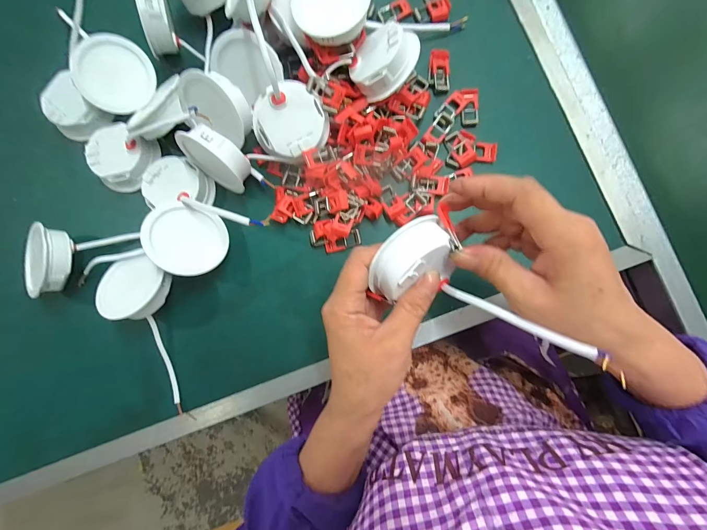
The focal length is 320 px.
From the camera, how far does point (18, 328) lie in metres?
0.747

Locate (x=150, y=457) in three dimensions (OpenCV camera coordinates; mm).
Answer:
(-685, 650, 1086)

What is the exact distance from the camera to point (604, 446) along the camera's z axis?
207mm

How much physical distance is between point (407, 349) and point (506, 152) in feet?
0.861

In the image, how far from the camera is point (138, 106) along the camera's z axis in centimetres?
33.5

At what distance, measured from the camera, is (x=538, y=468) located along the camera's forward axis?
202mm

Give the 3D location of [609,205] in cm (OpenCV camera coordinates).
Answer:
(24.9, -5.8, 31.3)

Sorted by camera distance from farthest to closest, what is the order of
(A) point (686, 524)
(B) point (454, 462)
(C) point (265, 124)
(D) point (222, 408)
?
(D) point (222, 408) > (C) point (265, 124) > (B) point (454, 462) > (A) point (686, 524)

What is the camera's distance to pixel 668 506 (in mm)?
167

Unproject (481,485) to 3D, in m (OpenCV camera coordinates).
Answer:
(0.077, 0.133, 0.194)

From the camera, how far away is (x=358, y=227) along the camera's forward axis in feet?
1.076

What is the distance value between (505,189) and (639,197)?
0.769ft

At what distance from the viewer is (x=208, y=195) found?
1.097 feet

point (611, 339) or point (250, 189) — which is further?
point (250, 189)

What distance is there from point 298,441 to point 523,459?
164mm

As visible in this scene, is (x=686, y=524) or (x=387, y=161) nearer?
(x=686, y=524)

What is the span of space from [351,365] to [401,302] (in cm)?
5.3

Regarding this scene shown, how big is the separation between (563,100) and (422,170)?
160mm

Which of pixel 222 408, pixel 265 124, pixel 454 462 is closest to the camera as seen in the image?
pixel 454 462

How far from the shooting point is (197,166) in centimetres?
32.6

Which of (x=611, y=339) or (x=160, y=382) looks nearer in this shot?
(x=611, y=339)

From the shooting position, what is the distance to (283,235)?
1.100 feet

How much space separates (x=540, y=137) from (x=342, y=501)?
379 millimetres
